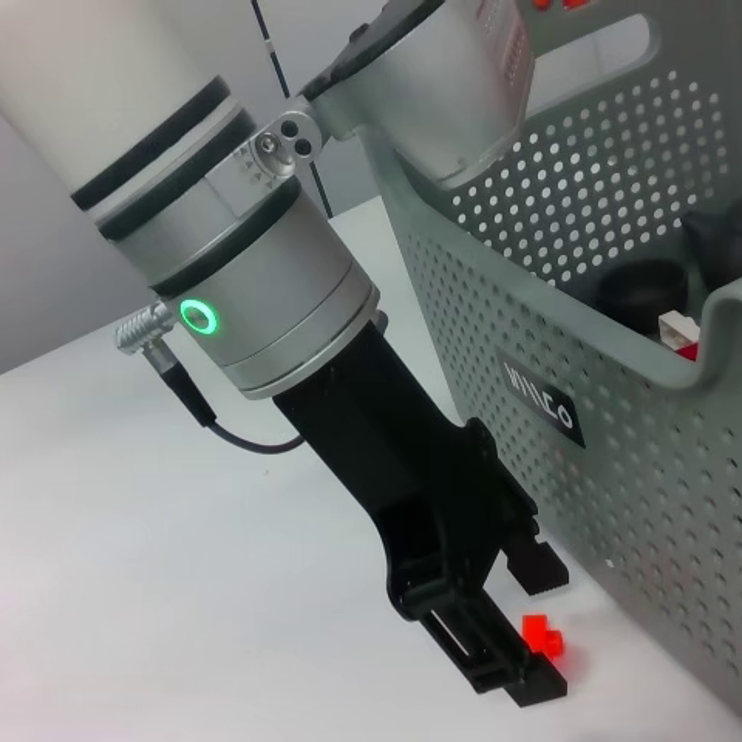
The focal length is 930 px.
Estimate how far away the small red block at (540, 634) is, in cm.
35.1
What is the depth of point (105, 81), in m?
0.241
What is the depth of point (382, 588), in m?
0.431
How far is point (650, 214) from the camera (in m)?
0.527
